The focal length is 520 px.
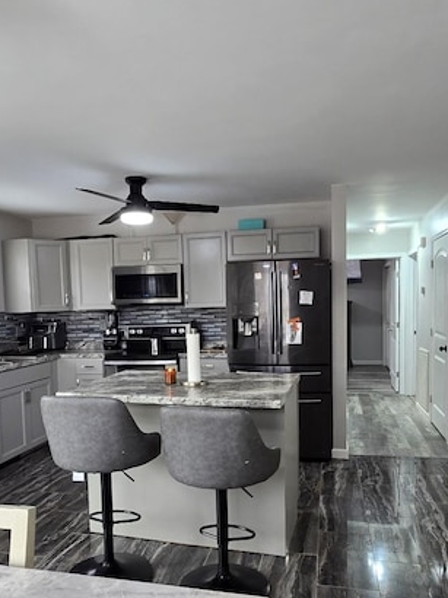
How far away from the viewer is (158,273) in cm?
548

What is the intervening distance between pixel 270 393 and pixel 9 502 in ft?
7.28

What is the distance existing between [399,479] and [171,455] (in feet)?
8.03

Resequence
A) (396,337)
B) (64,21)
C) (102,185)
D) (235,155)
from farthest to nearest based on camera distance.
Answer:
(396,337), (102,185), (235,155), (64,21)

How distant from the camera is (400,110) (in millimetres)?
2877

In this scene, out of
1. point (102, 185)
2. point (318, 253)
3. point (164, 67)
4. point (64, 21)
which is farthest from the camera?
point (318, 253)

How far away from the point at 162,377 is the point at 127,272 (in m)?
2.45

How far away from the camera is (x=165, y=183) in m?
4.47

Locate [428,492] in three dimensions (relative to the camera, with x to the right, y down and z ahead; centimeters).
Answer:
(149, 143, 377)

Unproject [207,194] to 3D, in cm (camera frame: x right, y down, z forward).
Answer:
(-16, -95, 495)

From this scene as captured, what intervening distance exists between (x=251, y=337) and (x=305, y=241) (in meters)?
1.15

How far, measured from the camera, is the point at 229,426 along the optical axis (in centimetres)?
225

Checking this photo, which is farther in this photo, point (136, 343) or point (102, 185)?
point (136, 343)

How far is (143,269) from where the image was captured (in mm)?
5512

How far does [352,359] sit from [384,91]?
865 cm

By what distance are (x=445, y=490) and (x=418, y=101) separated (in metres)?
2.71

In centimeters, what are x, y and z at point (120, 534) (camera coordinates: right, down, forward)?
(-64, 147, 308)

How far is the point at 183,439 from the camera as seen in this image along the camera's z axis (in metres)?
2.34

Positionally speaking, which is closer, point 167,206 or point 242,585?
point 242,585

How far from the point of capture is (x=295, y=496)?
10.6 feet

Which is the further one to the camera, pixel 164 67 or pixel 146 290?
pixel 146 290

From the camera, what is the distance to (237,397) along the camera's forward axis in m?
2.55

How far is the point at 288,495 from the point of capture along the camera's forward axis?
9.59 feet
